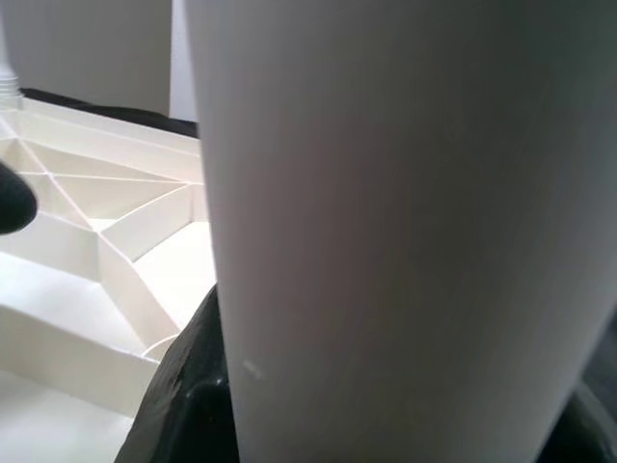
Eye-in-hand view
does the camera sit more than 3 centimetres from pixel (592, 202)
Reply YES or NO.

YES.

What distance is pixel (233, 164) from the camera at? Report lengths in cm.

Around 5.7 centimetres.

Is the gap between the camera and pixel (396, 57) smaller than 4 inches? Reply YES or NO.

YES.

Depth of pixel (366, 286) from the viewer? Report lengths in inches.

Around 2.1 inches.

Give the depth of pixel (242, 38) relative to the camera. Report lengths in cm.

Around 4.9 centimetres.

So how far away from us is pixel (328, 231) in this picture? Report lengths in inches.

Around 2.0 inches.

